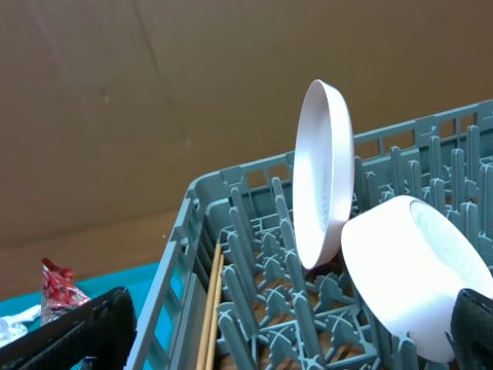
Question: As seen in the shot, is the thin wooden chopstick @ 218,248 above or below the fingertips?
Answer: Above.

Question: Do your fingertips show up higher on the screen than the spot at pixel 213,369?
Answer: Yes.

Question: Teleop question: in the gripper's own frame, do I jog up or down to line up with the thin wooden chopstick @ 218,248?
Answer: Down.

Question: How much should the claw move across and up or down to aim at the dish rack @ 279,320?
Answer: 0.013 m to the left / 0.180 m down.

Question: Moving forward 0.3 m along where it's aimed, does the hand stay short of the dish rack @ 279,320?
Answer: No.

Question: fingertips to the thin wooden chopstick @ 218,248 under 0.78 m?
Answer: Yes.

